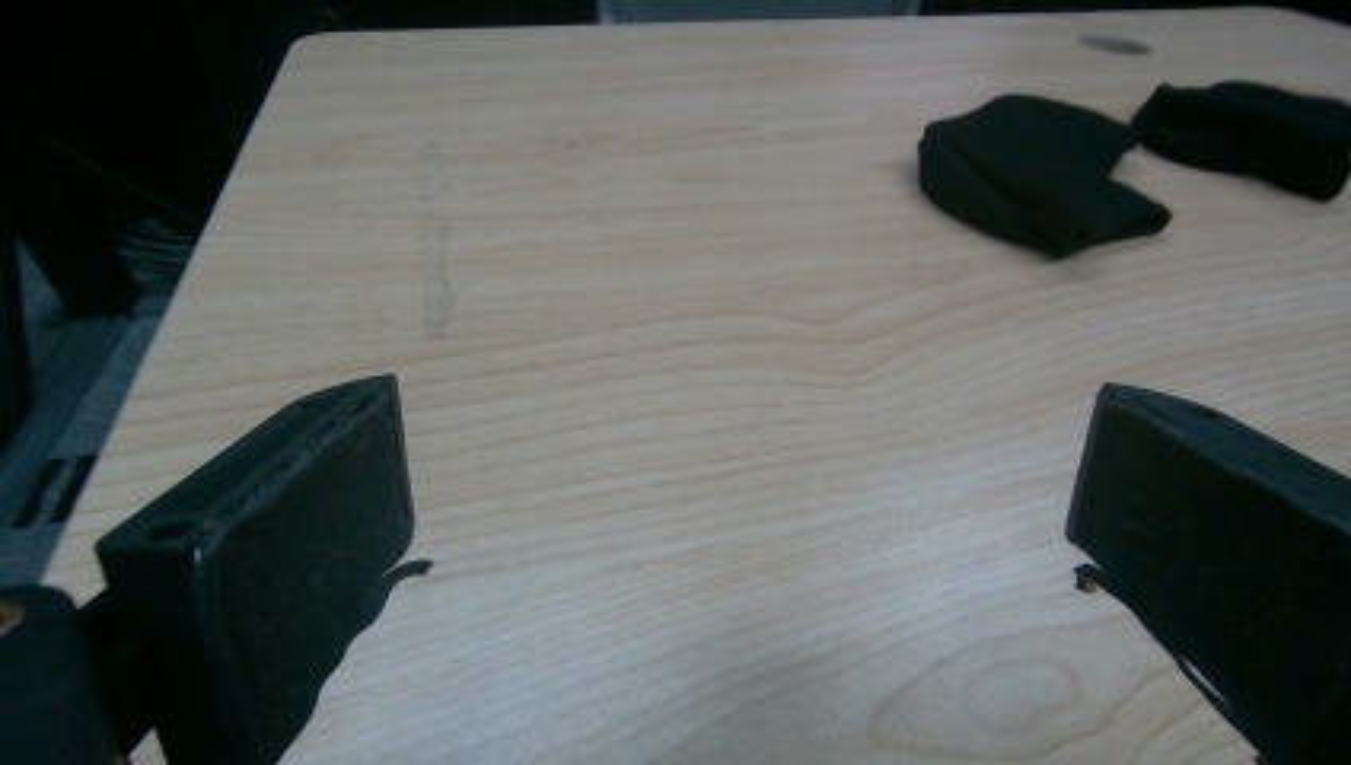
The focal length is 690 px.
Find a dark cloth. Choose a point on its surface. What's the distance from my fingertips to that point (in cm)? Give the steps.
Where the fingertips would meet: pixel (734, 429), depth ≈ 11.4 cm
Dark cloth: pixel (1021, 157), depth ≈ 27.8 cm
Ahead = object depth - fingertip depth = 27.8 - 11.4 = 16.4 cm
Right of the fingertips ≈ 13.0 cm
Down from the fingertips ≈ -9.9 cm
Straight-line distance = sqrt(ahead^2 + right^2 + down^2) = sqrt(16.4^2 + 13.0^2 + (-9.9)^2) = 23.2 cm
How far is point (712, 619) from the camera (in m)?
0.143
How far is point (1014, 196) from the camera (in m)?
0.262
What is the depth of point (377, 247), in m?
0.249
